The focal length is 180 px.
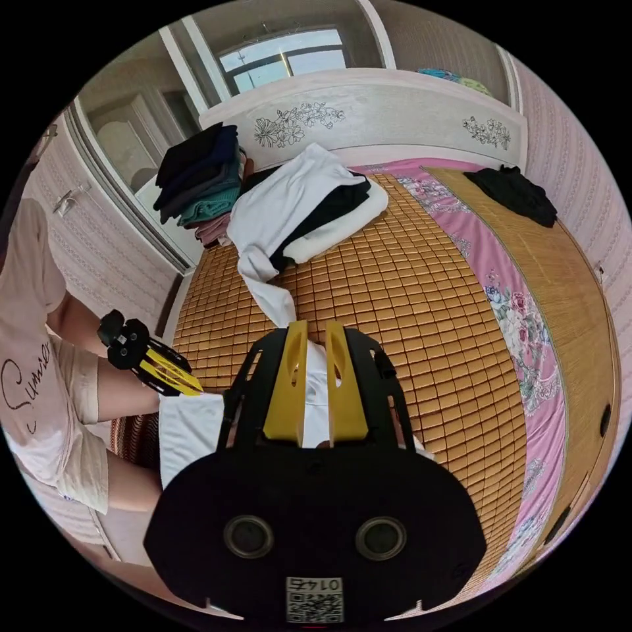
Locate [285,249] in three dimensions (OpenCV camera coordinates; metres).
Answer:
(-0.071, -0.167, 0.398)

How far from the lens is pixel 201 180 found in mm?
380

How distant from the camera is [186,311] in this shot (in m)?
0.502

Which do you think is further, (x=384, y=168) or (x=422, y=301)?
(x=384, y=168)

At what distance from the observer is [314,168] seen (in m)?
0.331

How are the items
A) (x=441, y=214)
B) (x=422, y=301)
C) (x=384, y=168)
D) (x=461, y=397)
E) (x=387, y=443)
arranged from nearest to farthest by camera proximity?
1. (x=387, y=443)
2. (x=461, y=397)
3. (x=422, y=301)
4. (x=441, y=214)
5. (x=384, y=168)

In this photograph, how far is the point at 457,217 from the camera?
1.456 ft

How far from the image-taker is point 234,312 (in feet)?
1.465

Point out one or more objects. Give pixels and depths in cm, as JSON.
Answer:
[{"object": "tiled bamboo mat", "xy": [408, 309], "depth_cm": 35.3}]

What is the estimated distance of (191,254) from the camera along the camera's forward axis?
1.537 metres

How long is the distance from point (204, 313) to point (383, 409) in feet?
1.781

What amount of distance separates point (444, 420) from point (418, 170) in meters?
0.987

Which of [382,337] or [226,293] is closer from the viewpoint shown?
[382,337]

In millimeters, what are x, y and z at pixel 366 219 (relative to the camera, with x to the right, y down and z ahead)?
(118, -245, 391)

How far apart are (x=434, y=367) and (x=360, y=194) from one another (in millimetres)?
389

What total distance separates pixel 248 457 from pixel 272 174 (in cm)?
55.3

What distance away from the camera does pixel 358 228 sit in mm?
410

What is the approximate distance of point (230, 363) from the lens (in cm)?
38.8
